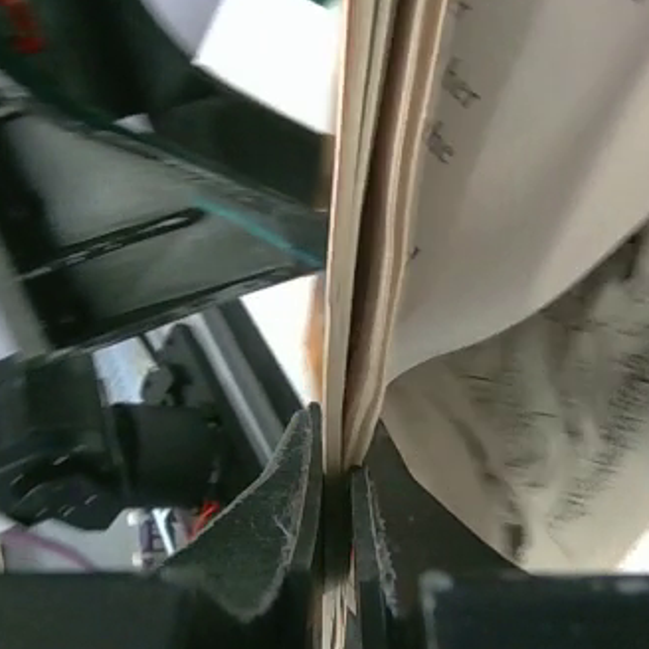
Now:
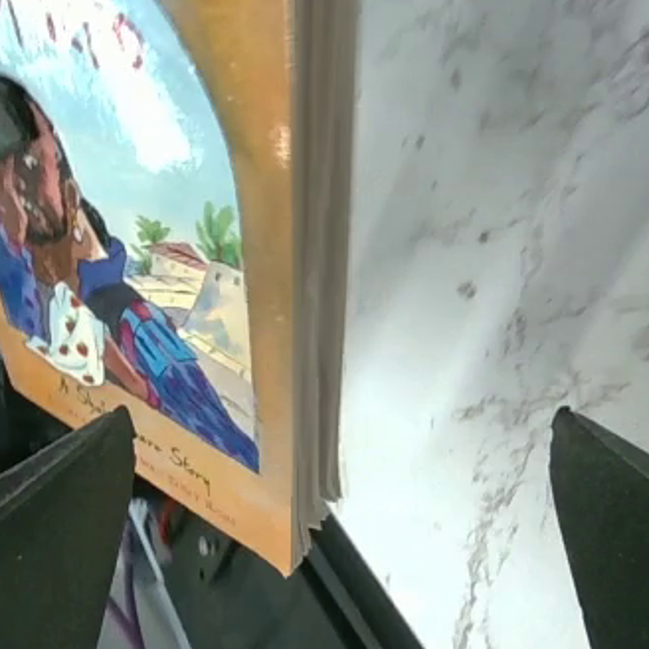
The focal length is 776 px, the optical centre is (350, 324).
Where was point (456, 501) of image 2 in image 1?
hidden
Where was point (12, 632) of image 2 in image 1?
on the gripper
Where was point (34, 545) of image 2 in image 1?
on the gripper
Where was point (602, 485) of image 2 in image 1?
on the gripper
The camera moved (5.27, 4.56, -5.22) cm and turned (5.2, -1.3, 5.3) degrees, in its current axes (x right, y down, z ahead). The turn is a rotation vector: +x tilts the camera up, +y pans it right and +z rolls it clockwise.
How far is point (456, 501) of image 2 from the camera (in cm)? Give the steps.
Match in image 1: hidden, so can't triangulate
Depth ≈ 33.8 cm
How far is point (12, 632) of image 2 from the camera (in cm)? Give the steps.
Match in image 1: it moves with the camera, so can't triangulate
Depth ≈ 9.6 cm
